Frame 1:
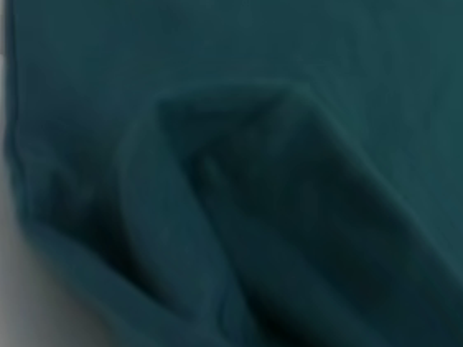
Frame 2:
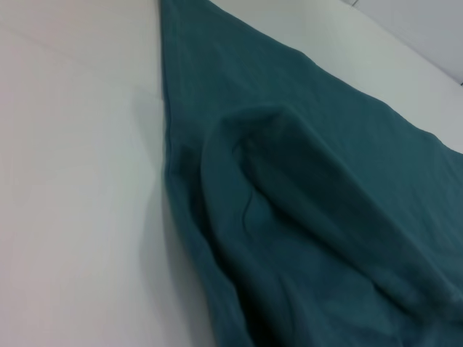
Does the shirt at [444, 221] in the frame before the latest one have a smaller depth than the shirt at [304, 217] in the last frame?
no
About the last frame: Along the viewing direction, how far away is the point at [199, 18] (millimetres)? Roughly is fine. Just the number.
416
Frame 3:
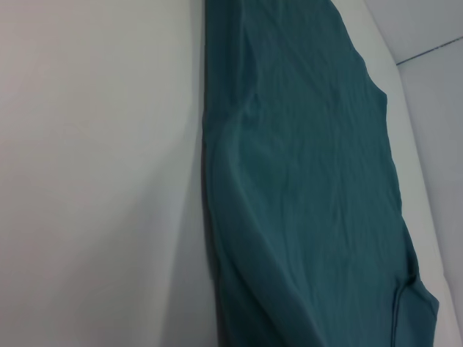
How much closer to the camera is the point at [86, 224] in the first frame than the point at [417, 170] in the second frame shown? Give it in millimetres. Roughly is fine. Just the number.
220
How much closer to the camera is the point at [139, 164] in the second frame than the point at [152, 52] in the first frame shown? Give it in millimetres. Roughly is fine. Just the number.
96
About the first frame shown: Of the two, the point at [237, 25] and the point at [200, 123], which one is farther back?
point at [237, 25]
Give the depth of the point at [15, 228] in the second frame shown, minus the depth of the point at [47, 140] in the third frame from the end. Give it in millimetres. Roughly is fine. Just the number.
-107
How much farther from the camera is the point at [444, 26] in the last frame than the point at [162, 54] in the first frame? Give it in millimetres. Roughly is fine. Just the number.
711
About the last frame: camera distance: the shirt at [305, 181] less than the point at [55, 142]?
no
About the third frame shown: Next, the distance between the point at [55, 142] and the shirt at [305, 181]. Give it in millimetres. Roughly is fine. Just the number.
251
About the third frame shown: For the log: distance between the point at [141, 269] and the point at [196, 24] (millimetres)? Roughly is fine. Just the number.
193
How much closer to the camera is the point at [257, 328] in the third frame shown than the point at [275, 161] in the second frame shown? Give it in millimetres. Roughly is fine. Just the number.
55
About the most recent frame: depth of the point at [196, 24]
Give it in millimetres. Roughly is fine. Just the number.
324
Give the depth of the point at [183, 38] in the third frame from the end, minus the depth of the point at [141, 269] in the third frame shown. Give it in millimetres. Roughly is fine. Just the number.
161
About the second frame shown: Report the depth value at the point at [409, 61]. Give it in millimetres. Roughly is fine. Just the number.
841
